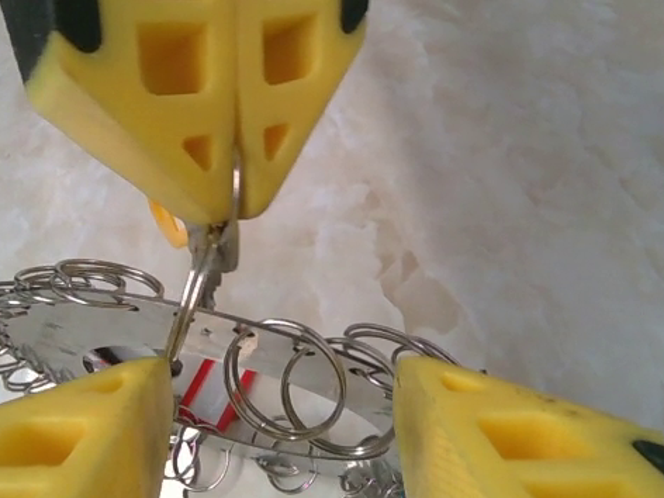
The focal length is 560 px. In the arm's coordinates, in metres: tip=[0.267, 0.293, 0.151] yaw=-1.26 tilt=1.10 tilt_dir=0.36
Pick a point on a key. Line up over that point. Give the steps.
Key: pixel (213, 248)
Going straight down, the gripper lands at: (318, 494)
Error right in the image ≈ -0.010 m
Error up in the image ≈ 0.018 m
Image right, in the arm's axes = (cos(yaw), sin(yaw)) = (cos(-1.26), sin(-1.26)) = (0.306, -0.952)
Image up, in the arm's axes = (-sin(yaw), cos(yaw)) = (0.952, 0.306)
Move = error right × image right + error up × image up = -0.010 × (0.306, -0.952) + 0.018 × (0.952, 0.306) = (0.014, 0.015) m
New position = tip + move = (0.267, 0.293) + (0.014, 0.015) = (0.281, 0.308) m
Distance to move = √(0.014² + 0.015²) = 0.021 m
Lined up before the move (within 0.02 m)? 0.021 ≥ 0.02, so no
